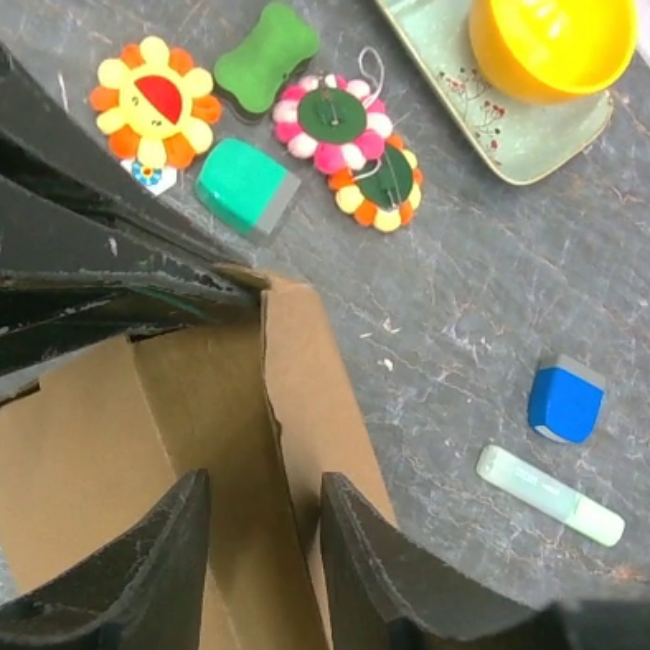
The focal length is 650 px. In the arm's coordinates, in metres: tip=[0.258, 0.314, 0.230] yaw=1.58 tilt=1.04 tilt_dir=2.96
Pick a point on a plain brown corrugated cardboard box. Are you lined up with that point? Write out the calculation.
Plain brown corrugated cardboard box: at (248, 403)
Going straight down, the gripper lands at: (254, 487)
Gap right in the picture: about -0.001 m
Gap up in the picture: about 0.021 m
Picture right, in the arm's axes = (cos(yaw), sin(yaw)) = (cos(1.58), sin(1.58)) = (-0.009, 1.000)
Picture up, in the arm's axes = (-sin(yaw), cos(yaw)) = (-1.000, -0.009)
Move = gap right * picture right + gap up * picture up = -0.001 * (-0.009, 1.000) + 0.021 * (-1.000, -0.009) = (-0.021, -0.001) m
New position = tip + move = (0.258, 0.314) + (-0.021, -0.001) = (0.237, 0.313) m
Length of the move = sqrt((-0.021)^2 + (-0.001)^2) = 0.021 m
Lined up (within 0.02 m)? 0.021 >= 0.02, so no
